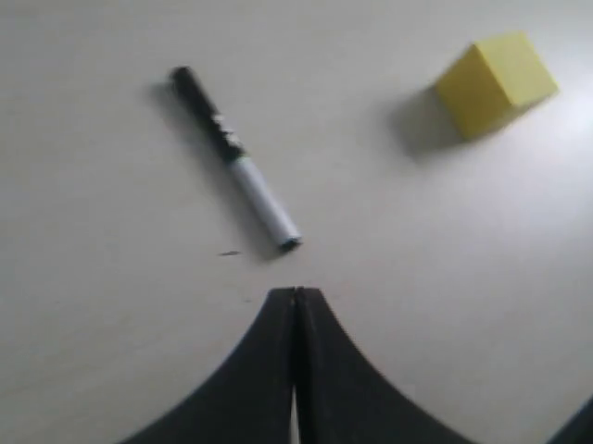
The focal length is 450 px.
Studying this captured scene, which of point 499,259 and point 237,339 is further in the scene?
point 499,259

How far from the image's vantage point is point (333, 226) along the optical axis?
0.331m

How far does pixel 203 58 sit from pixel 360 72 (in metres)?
0.133

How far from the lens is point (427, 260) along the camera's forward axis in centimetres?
34.7

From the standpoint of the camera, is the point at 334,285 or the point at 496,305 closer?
the point at 334,285

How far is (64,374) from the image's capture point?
25.0cm

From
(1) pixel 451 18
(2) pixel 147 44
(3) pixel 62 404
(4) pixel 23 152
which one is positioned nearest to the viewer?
(3) pixel 62 404

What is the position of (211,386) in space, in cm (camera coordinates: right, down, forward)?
(-1.3, 2.9, 7.3)

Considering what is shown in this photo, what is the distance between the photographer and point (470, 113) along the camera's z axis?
0.386 meters

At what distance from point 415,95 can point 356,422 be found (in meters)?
0.373

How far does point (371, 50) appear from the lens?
40.3 cm

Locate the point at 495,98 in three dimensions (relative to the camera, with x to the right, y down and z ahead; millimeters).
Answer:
(156, -80, 358)

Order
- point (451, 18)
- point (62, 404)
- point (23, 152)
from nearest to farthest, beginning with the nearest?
1. point (62, 404)
2. point (23, 152)
3. point (451, 18)

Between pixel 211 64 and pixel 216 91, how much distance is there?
0.91 inches

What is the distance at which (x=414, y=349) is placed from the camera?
31.9cm

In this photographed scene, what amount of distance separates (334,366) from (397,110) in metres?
0.335

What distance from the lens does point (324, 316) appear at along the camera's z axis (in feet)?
0.325

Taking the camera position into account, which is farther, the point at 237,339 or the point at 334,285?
the point at 334,285

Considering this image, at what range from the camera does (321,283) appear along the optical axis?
1.026 feet

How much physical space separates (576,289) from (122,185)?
1.200ft

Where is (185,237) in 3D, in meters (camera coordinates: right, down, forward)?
(-0.071, 0.023, 0.295)

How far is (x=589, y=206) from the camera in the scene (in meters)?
0.421
